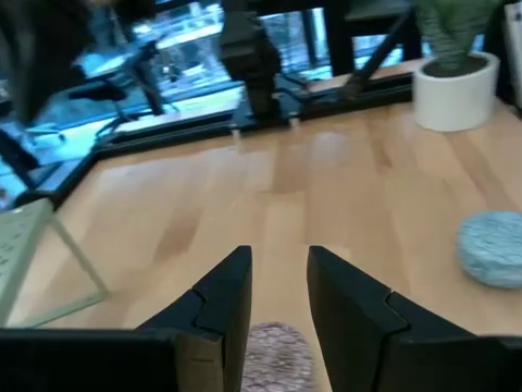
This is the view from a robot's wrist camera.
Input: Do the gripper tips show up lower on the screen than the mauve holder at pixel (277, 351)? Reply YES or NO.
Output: NO
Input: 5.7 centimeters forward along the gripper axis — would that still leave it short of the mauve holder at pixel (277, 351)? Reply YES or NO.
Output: YES
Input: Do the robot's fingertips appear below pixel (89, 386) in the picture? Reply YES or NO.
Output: NO
